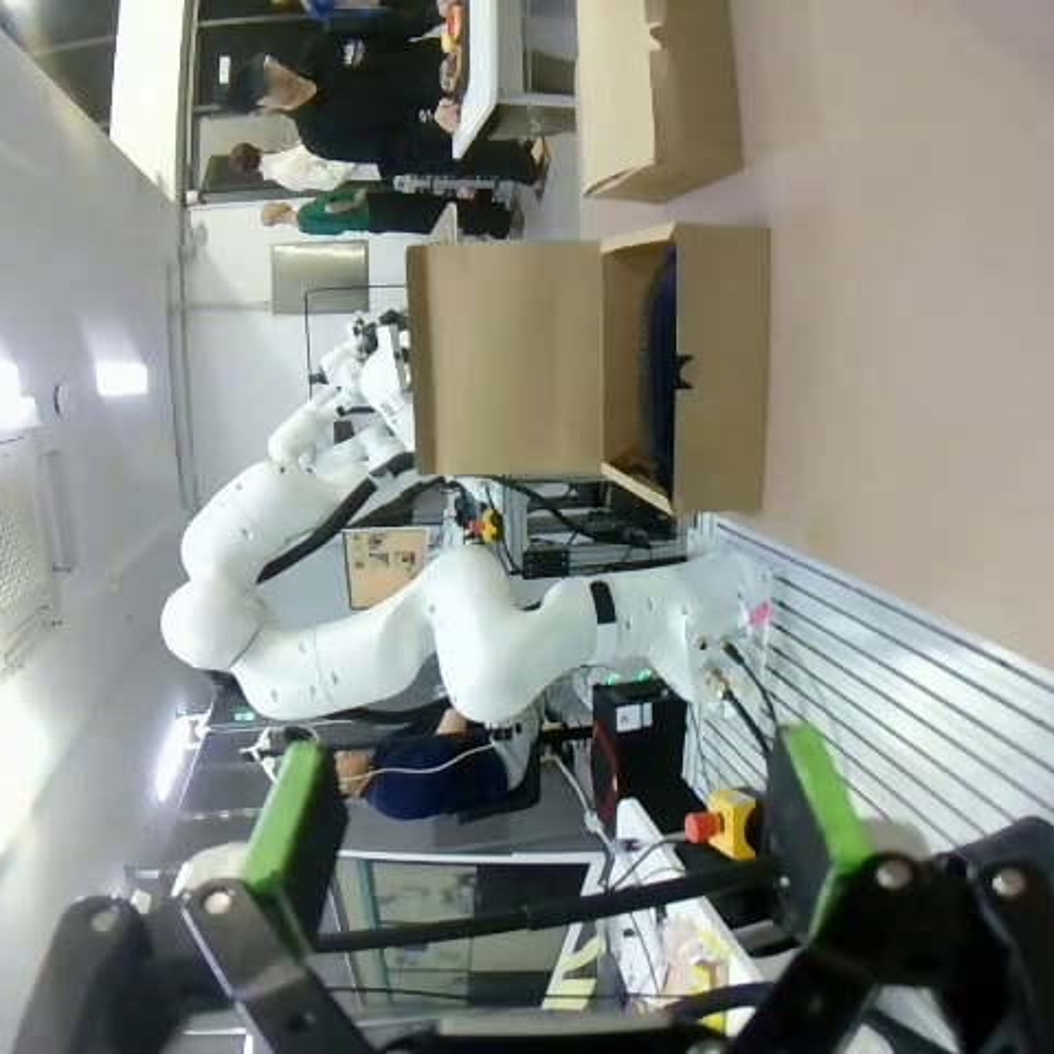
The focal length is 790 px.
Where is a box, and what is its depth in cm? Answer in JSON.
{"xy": [525, 330], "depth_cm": 82.6}
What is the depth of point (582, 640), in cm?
92.4
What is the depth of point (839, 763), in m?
0.779
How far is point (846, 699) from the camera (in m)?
0.769
